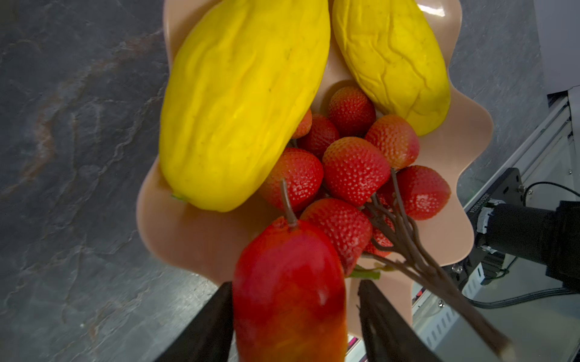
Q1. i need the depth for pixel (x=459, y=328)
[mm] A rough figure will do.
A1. 296

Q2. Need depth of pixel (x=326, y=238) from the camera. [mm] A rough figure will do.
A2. 83

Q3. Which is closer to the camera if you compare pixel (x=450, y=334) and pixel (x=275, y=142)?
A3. pixel (x=275, y=142)

